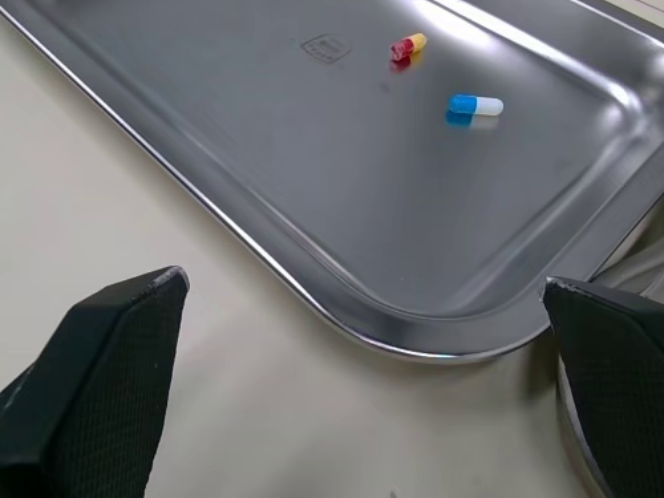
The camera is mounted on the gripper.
Is the point at column 418, row 9 less than 20 in away from where the picture was taken? Answer in JSON.
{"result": true}
Could you estimate how far the point at column 292, row 187 is from the camera in inches? Answer in JSON.
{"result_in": 7.6}
In this image, which is closer: the point at column 148, row 328 or the point at column 409, row 227? Answer in JSON.
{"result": "point at column 148, row 328"}
Depth estimate for the point at column 304, row 92, please. I need it in inches. Answer in JSON.
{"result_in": 8.9}
Depth reading at the point at column 315, row 478 in inches? Answer in JSON.
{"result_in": 5.3}
